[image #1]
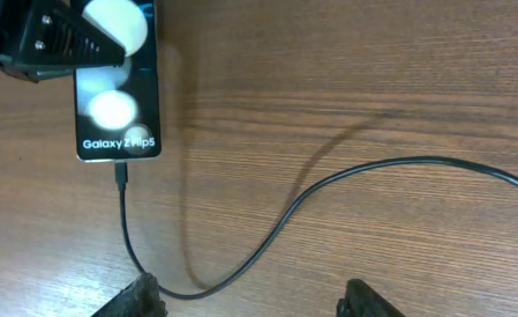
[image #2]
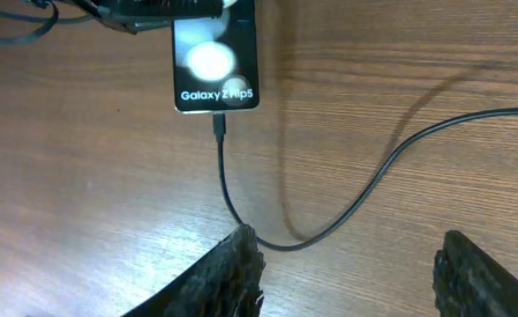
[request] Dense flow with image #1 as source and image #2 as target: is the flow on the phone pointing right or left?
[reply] Right
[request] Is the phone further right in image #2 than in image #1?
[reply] Yes
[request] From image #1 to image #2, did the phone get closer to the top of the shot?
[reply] Yes
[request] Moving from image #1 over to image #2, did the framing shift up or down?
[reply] Down
